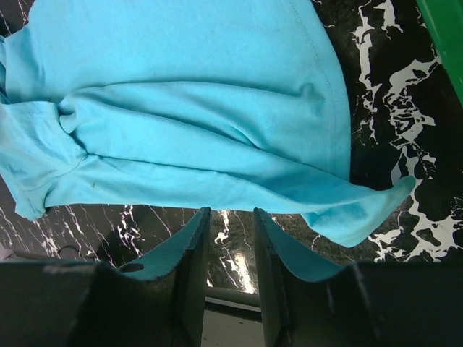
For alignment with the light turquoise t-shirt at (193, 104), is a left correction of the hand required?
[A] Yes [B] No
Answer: A
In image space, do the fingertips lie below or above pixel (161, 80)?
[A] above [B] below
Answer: B
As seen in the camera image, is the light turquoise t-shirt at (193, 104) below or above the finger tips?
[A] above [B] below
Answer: A
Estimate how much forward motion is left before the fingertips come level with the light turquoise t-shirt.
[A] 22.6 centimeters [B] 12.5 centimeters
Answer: B
